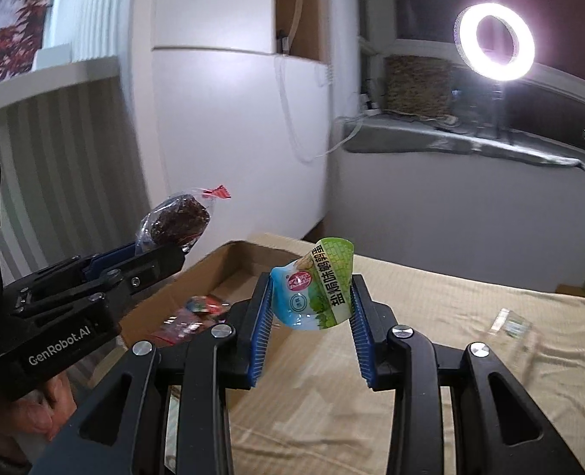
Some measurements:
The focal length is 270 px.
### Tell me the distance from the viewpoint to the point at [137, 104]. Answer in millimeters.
265 mm

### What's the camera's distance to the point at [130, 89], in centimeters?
24.9 cm

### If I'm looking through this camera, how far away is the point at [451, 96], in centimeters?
102.7 cm

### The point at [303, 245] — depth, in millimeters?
517 mm

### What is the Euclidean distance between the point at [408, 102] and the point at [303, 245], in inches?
44.0 in

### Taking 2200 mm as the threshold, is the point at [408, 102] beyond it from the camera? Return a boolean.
false

